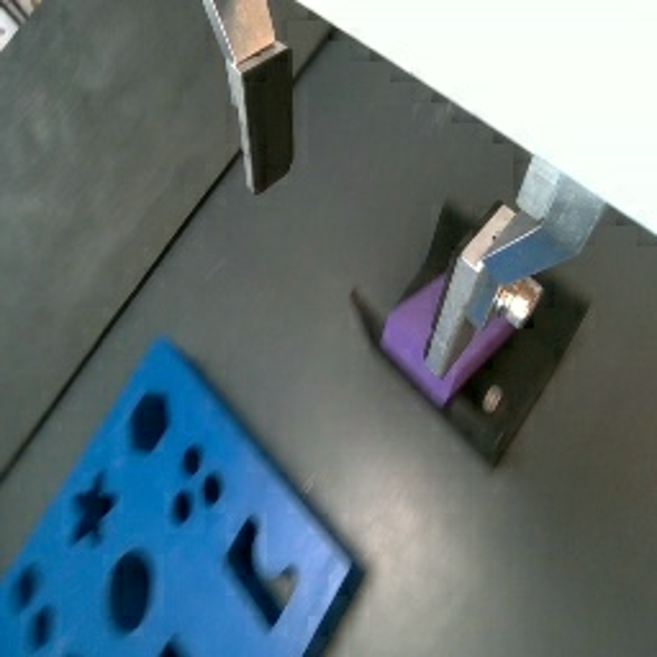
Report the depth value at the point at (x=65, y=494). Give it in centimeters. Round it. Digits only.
34
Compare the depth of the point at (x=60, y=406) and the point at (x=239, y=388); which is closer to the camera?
point at (x=239, y=388)
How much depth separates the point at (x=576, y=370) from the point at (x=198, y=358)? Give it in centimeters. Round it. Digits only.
11
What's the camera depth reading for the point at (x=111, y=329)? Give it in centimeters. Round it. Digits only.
46
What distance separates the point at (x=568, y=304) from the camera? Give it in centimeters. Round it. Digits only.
28
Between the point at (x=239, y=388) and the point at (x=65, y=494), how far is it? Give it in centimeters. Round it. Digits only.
16
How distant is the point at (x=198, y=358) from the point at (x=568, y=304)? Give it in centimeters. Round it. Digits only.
32
